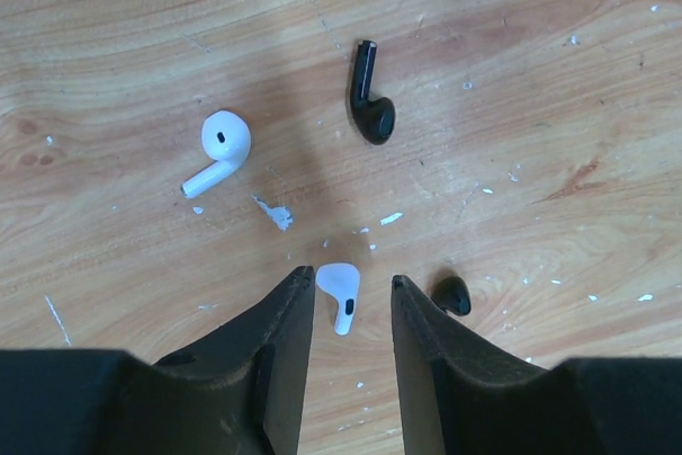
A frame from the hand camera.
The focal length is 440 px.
When passing the white earbud at (225, 132) over to the black earbud at (373, 115), does the object travel leftward in the photo?
No.
Someone named the side of the black earbud at (373, 115) that the white earbud at (225, 132) is on and got it wrong. Which side did they name, right or left?
Right.
